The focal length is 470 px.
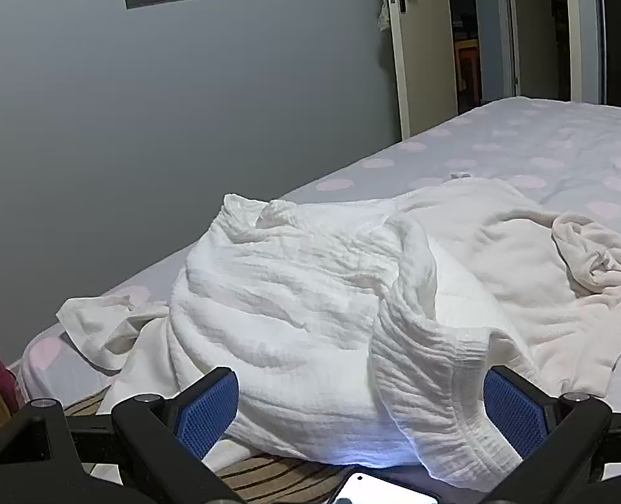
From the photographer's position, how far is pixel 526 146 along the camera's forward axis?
100.6 centimetres

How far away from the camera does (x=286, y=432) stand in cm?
33.5

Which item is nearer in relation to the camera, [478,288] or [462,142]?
[478,288]

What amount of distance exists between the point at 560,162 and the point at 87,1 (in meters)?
1.306

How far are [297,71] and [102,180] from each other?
0.839 metres

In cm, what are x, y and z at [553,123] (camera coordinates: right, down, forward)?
(66.5, -36.6, 117.7)

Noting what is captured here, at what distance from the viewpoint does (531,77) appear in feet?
10.475

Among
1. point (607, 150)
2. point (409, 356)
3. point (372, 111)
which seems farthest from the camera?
point (372, 111)

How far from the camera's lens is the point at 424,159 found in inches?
39.60

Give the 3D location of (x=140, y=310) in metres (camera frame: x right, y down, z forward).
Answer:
(-0.205, 0.069, 0.548)

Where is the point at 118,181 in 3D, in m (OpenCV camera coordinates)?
(-0.585, -0.214, 1.363)

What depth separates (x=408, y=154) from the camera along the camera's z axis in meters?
1.051

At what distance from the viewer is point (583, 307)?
1.364 ft

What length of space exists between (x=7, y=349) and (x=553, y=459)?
1.481 metres

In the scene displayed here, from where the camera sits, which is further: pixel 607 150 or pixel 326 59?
pixel 326 59

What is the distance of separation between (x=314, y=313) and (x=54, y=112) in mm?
1138

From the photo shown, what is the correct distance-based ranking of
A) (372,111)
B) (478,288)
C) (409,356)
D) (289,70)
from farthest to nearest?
(372,111) → (289,70) → (478,288) → (409,356)

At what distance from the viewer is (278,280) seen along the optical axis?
0.449 meters

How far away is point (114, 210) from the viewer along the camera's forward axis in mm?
1373

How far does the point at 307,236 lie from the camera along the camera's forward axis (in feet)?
1.546

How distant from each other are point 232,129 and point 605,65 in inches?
71.94

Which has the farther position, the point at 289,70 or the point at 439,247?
the point at 289,70

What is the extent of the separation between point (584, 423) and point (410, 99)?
6.974 feet
